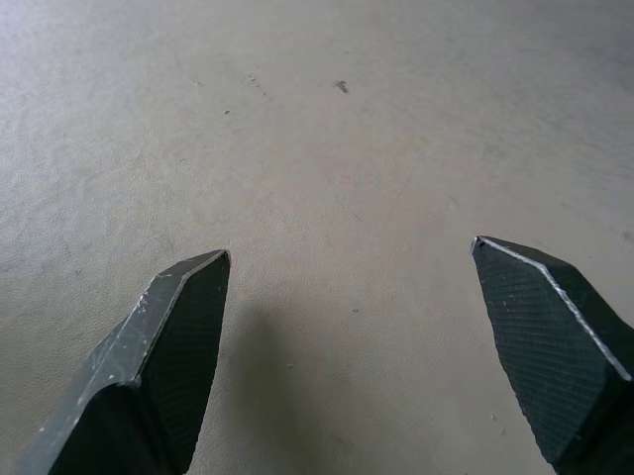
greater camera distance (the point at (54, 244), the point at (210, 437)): point at (54, 244)
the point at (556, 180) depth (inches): 6.1
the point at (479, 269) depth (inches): 4.0
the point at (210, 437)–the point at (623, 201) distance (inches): 6.6
